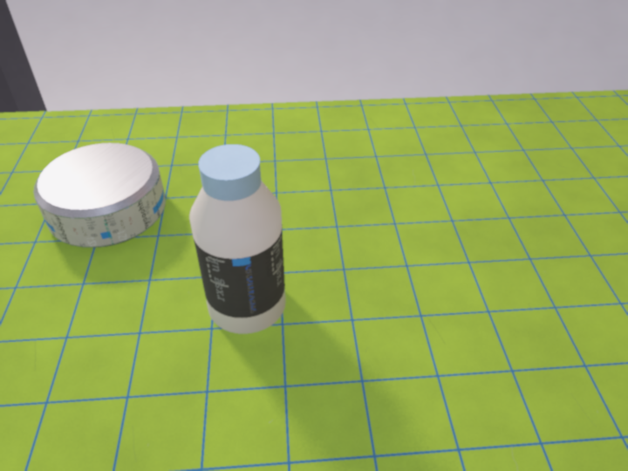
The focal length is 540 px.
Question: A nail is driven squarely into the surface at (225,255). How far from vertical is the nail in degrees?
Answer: ~89 deg

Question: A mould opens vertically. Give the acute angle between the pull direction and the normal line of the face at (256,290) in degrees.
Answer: ~90 deg

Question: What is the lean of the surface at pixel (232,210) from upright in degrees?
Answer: ~28 deg

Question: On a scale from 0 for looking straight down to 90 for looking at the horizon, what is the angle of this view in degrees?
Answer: ~47 deg

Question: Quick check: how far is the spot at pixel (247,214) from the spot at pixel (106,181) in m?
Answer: ~0.153 m

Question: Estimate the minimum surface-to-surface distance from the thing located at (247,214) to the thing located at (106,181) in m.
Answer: ~0.074 m

